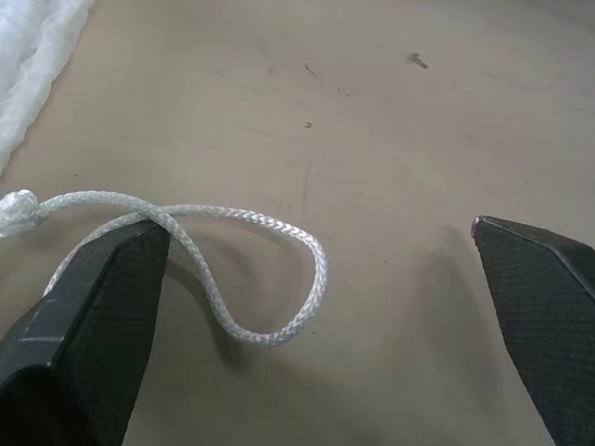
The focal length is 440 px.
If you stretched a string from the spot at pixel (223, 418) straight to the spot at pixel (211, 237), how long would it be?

Close to 4.1 cm.

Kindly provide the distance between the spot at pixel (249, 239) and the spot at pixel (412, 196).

Straight line: 4.6 cm.

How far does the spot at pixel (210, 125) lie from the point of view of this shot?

12.7 cm.

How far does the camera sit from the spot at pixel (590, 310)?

Roughly 6.6 cm.

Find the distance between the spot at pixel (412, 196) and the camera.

Depth: 12.0 cm.

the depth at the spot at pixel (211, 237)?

Roughly 10.6 cm from the viewpoint.

